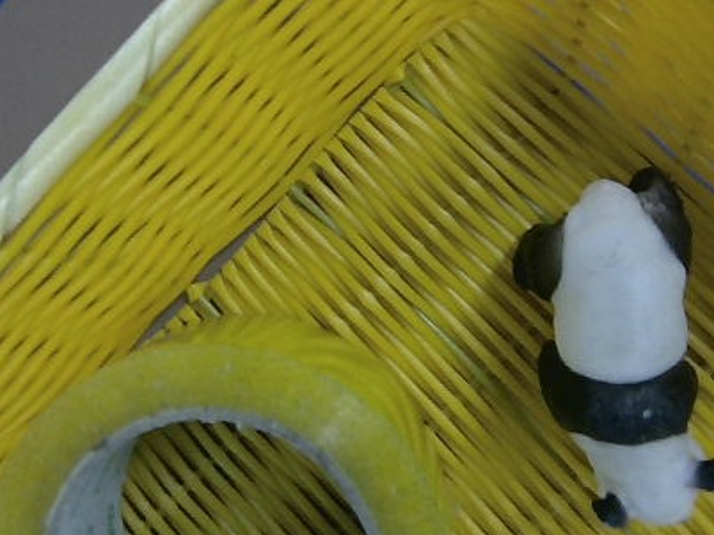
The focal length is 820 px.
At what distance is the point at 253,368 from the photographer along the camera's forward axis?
186 millimetres

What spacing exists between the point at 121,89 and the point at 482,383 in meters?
0.125

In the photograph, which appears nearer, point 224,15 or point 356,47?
point 224,15

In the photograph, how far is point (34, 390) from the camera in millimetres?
224

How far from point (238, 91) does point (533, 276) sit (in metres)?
0.086

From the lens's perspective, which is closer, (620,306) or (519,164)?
(620,306)

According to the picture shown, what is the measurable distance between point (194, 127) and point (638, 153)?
11.8cm

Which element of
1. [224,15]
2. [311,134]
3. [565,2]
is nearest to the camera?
[224,15]

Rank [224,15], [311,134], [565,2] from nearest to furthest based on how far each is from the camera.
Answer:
[224,15], [565,2], [311,134]

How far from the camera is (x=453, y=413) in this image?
0.763ft

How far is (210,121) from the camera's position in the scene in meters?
0.195

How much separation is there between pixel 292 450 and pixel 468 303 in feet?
0.212

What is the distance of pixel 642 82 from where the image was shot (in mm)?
204

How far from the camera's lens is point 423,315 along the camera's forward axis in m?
0.233

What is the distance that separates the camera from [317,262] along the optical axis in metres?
0.233

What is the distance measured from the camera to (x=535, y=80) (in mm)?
225

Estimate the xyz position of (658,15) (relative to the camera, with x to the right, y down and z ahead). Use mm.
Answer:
(67, -56, 183)

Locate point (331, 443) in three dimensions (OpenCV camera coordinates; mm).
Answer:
(-6, 39, 185)

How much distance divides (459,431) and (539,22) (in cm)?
11.3

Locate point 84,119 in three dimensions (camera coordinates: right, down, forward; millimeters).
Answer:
(-59, -32, 174)

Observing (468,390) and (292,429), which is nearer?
(292,429)

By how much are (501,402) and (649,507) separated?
1.92 inches

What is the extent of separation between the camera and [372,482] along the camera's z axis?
18.5 centimetres
